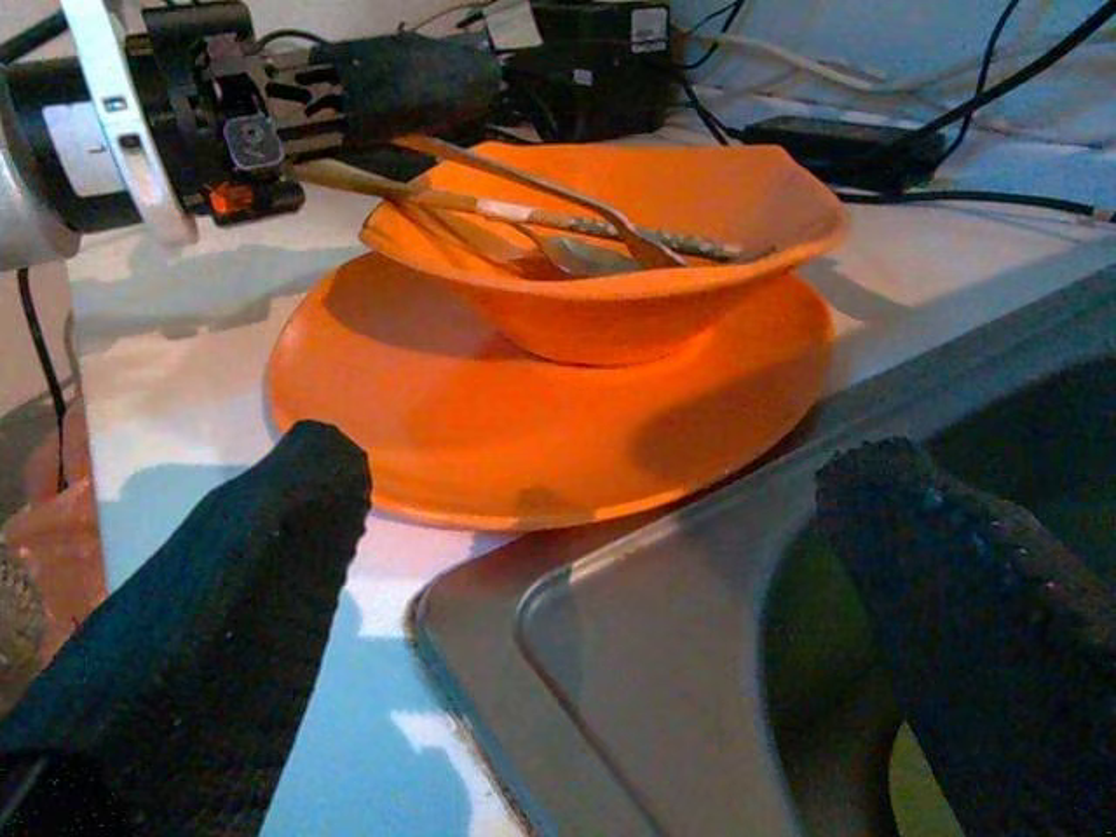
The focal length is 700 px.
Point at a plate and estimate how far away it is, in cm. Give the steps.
Location: (482, 435)
Endpoints: (267, 383), (806, 410)
Apparent size = sqrt((806 - 267)**2 + (410 - 383)**2) = 540 px
Physical size ~ 19.4 cm
Distance = focal length * physical size / apparent size = 700 * 19.4 / 540 = 25.1 cm
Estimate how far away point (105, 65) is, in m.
0.19
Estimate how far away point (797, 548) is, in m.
0.21
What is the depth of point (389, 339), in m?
0.30
